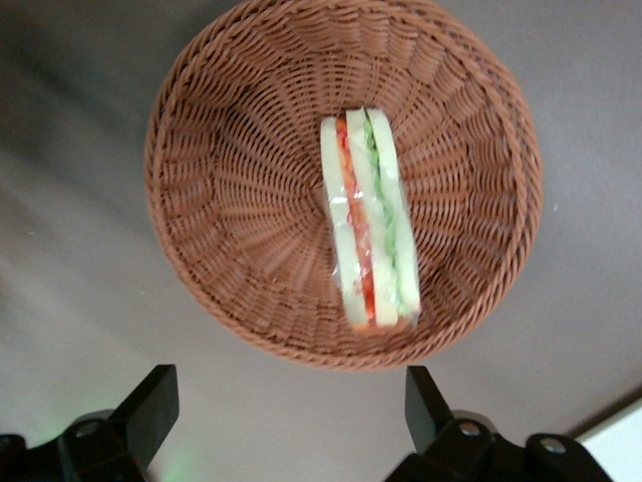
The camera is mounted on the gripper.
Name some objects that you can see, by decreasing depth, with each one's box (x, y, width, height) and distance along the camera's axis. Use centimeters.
1. brown wicker basket: [145, 0, 397, 370], 33.6 cm
2. wrapped sandwich: [321, 108, 99, 225], 23.8 cm

